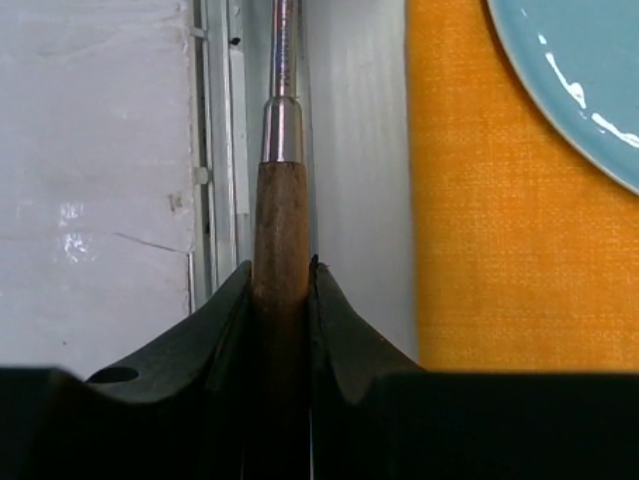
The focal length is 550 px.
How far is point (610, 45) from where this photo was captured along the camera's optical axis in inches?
6.84

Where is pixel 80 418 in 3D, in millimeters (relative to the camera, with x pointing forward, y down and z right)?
(39, 13, -17)

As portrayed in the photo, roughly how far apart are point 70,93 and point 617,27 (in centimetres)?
23.6

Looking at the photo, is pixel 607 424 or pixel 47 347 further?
pixel 47 347

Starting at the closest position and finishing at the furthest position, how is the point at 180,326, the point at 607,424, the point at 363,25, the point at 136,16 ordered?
the point at 607,424
the point at 180,326
the point at 363,25
the point at 136,16

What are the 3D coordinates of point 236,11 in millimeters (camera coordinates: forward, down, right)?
(229, -97, -35)

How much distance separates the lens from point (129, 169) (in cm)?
25.6

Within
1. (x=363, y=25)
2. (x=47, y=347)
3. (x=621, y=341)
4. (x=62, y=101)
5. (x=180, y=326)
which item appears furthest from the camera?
(x=47, y=347)

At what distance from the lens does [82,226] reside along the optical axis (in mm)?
270

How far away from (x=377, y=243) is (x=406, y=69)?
6.8 cm

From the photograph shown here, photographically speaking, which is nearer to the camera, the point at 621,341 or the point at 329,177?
the point at 621,341

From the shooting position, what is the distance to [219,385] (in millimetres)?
77

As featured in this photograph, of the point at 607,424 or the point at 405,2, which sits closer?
the point at 607,424

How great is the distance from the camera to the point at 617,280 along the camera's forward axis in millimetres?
184

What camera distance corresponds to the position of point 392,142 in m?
0.212

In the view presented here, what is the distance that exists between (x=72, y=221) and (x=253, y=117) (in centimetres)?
11.2

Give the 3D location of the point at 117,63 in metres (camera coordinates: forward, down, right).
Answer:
(0.252, -0.083, -0.095)

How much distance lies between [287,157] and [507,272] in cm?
11.2

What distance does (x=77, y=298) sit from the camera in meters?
0.277

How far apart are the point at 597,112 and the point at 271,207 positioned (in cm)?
12.2

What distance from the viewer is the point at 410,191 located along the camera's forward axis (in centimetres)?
21.1

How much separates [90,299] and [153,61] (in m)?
0.121

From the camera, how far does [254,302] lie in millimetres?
115
